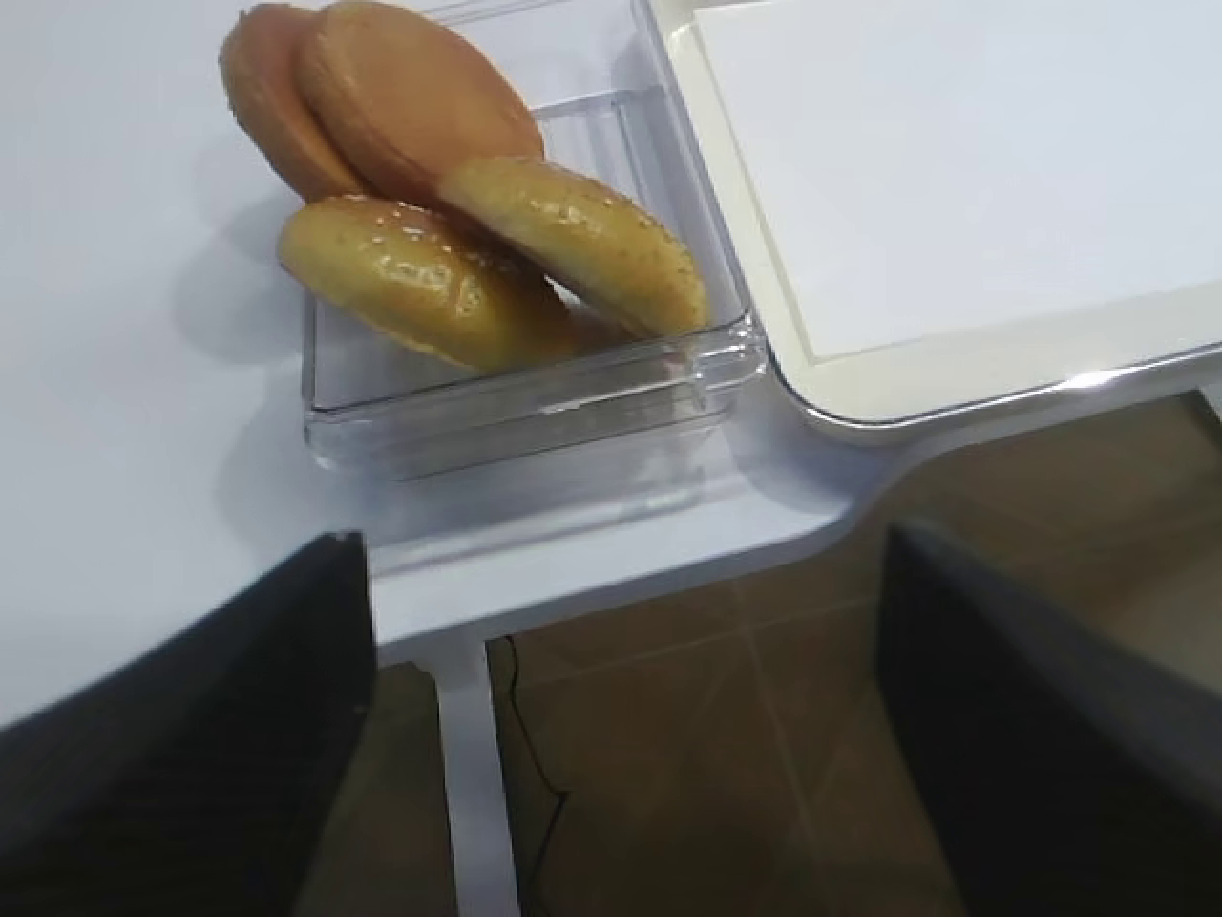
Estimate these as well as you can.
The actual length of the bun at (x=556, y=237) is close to 8cm.
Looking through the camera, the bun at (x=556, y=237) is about 25cm away.
